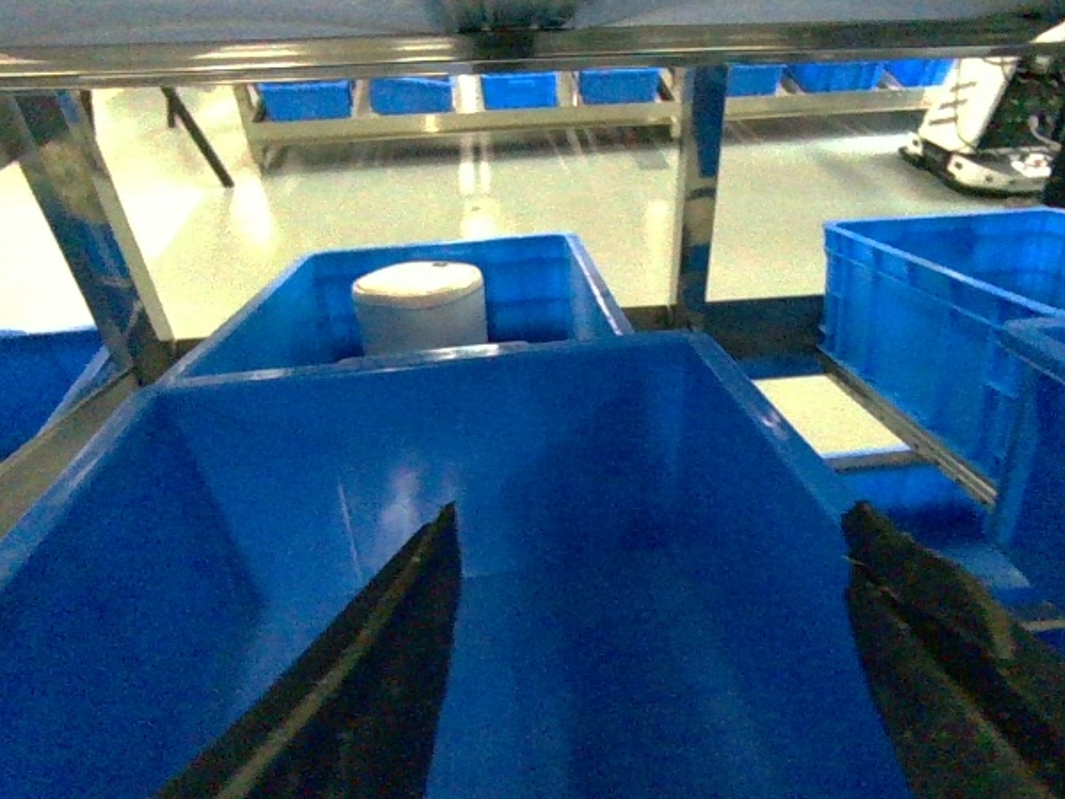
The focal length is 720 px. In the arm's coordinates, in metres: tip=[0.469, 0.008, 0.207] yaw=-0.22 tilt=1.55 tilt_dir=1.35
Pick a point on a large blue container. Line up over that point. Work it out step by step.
Large blue container: at (652, 640)
Going straight down, the gripper lands: below the picture
Error right in the picture ~ 0.031 m
Error up in the picture ~ 0.230 m
Picture right, in the arm's axes = (cos(yaw), sin(yaw)) = (cos(-0.22), sin(-0.22)) = (0.976, -0.218)
Picture up, in the arm's axes = (-sin(yaw), cos(yaw)) = (0.218, 0.976)
Move = error right * picture right + error up * picture up = 0.031 * (0.976, -0.218) + 0.230 * (0.218, 0.976) = (0.080, 0.218) m
Goal = tip + move = (0.469, 0.008) + (0.080, 0.218) = (0.549, 0.226) m
Distance to move = sqrt(0.080**2 + 0.218**2) = 0.232 m
Lined up before moving (within 0.02 m)? 0.232 >= 0.02, so no
